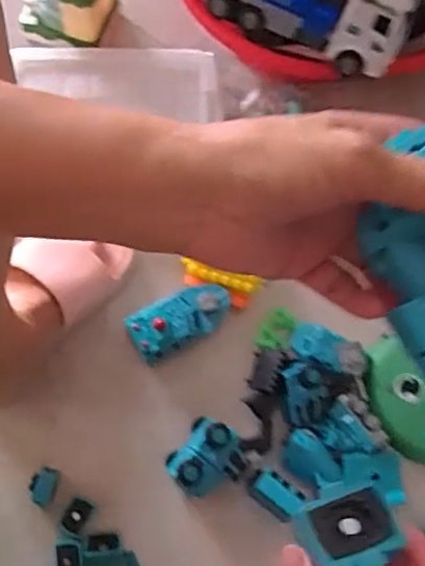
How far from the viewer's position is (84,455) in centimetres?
69.0

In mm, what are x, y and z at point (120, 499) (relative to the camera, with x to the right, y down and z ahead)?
(-104, 243, 678)

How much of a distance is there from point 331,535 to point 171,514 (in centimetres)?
44.2

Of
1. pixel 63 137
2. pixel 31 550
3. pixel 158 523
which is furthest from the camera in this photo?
pixel 158 523

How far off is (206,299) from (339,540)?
0.404m

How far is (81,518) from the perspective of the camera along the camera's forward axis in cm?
59.3

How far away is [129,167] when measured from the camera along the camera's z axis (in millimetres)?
237

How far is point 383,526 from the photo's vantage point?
26.0 centimetres

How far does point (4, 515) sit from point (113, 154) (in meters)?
0.476

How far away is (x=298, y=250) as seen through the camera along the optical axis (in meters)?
0.281

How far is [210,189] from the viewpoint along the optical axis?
238 millimetres

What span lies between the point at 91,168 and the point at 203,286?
0.426 m

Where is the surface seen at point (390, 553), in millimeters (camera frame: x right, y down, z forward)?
(71, 109, 252)

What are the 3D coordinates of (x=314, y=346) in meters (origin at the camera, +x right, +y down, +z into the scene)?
(0.104, 0.066, 0.651)

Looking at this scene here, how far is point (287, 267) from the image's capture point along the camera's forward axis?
0.286 m

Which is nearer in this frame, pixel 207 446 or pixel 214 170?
pixel 214 170

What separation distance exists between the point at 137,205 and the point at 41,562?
495 millimetres

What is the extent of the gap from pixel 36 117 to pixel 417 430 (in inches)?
20.72

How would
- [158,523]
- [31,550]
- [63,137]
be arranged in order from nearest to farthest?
[63,137] → [31,550] → [158,523]

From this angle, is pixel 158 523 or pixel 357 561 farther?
pixel 158 523

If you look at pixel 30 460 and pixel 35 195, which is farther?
pixel 30 460

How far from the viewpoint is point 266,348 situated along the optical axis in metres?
0.655

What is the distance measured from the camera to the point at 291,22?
63.1 cm
